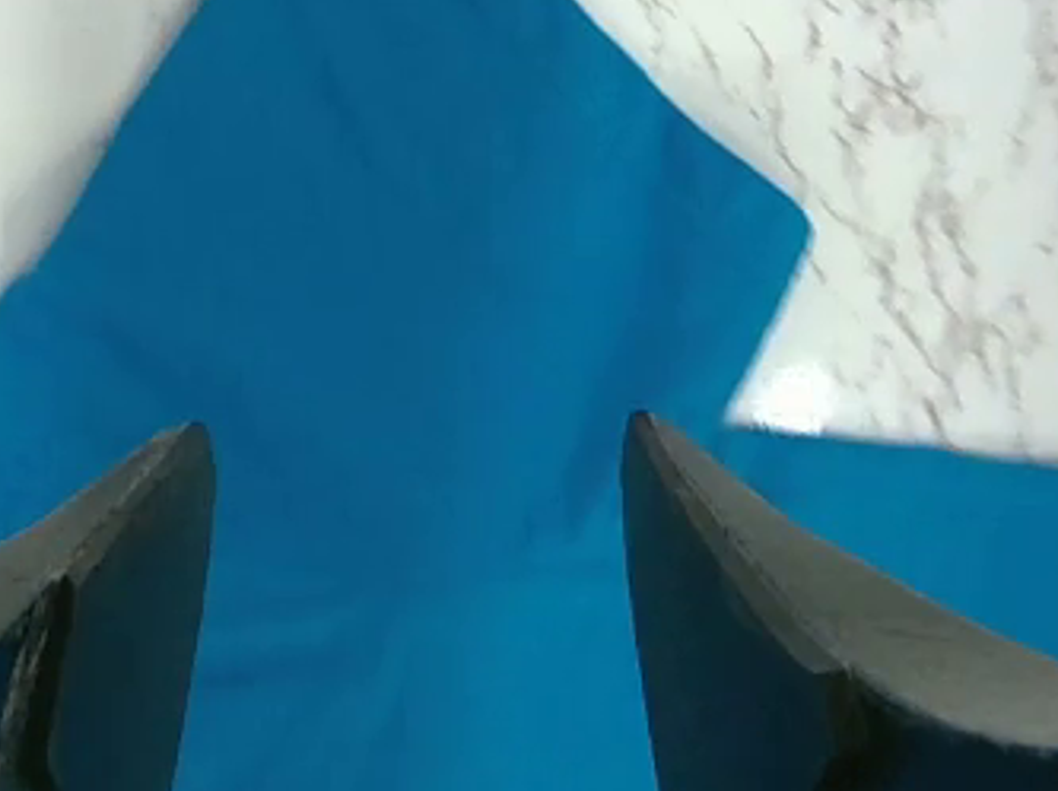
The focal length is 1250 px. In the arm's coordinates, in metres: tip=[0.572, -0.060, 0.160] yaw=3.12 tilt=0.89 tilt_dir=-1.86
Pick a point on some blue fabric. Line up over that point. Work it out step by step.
Blue fabric: at (395, 236)
Going straight down, the gripper lands at: (231, 354)
Offset right in the image ≈ 0.038 m
Offset up in the image ≈ 0.026 m
Image right, in the arm's axes = (cos(yaw), sin(yaw)) = (cos(3.12), sin(3.12)) = (-1.000, 0.022)
Image up, in the arm's axes = (-sin(yaw), cos(yaw)) = (-0.022, -1.000)
Move = offset right × image right + offset up × image up = 0.038 × (-1.000, 0.022) + 0.026 × (-0.022, -1.000) = (-0.039, -0.025) m
Target = tip + move = (0.572, -0.060) + (-0.039, -0.025) = (0.533, -0.085) m
Length of the move = √((-0.039)² + (-0.025)²) = 0.046 m
Lined up before moving (within 0.02 m)? 0.046 ≥ 0.02, so no
